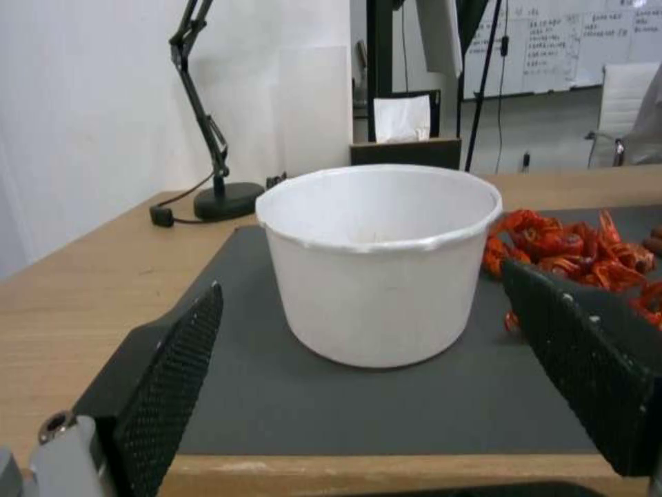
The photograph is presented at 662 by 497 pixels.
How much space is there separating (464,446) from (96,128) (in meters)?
0.98

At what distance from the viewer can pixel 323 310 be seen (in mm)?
282

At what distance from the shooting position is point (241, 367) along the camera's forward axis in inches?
11.38

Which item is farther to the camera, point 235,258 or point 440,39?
point 440,39

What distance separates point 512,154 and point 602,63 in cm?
68.1

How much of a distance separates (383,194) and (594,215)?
16.08 inches

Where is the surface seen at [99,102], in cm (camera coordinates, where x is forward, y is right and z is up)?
(83.4, -57.0, 27.4)

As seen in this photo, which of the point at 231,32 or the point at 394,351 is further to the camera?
the point at 231,32

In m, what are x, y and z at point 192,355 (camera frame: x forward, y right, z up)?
(0.129, -0.052, -0.030)

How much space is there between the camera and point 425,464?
0.22 metres

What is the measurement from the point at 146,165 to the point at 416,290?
0.84 meters

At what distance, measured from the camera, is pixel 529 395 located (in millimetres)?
264

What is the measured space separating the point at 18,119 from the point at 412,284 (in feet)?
3.53

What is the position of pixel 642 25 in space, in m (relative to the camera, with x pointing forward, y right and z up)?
(2.183, 2.035, 1.094)

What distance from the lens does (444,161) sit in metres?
0.74

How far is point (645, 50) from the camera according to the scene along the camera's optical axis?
223.2 cm

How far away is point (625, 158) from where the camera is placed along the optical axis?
63.49 inches

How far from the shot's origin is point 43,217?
94.6cm

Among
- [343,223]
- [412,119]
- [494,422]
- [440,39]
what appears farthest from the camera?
[440,39]

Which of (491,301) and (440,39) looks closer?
(491,301)

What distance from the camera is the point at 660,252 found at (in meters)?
0.43

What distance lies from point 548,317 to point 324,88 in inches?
28.48

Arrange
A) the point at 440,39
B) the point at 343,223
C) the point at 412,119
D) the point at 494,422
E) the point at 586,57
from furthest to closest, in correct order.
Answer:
1. the point at 586,57
2. the point at 440,39
3. the point at 412,119
4. the point at 343,223
5. the point at 494,422
